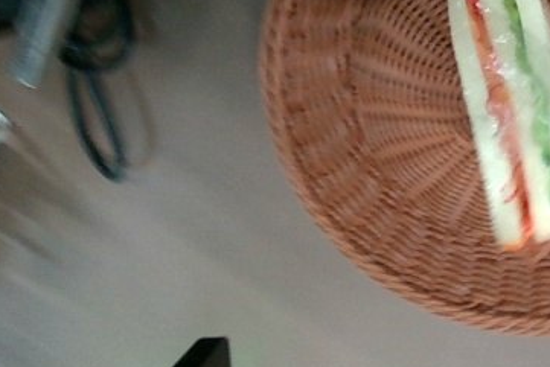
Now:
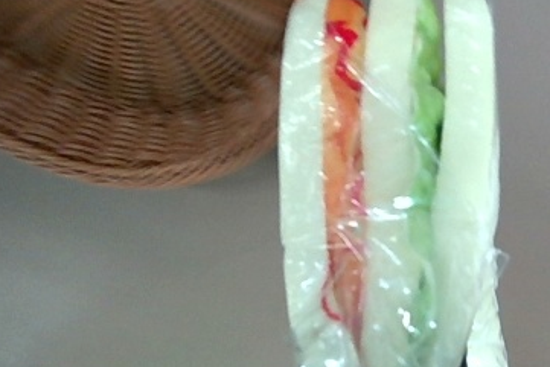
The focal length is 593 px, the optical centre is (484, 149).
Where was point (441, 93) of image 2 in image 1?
moved
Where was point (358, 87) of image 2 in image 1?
moved
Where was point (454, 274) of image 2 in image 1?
moved
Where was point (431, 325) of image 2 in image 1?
moved
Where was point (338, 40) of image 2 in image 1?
moved
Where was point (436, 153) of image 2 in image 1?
moved
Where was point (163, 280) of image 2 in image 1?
out of view
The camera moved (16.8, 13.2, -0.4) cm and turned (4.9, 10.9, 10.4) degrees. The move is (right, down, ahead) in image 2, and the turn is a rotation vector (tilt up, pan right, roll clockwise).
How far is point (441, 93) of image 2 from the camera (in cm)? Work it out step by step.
Same point in image 1: it moved, so can't triangulate
Depth by eye ~ 13.2 cm
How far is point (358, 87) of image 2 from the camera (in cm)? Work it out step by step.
Same point in image 1: it moved, so can't triangulate
Depth by eye ~ 12.5 cm
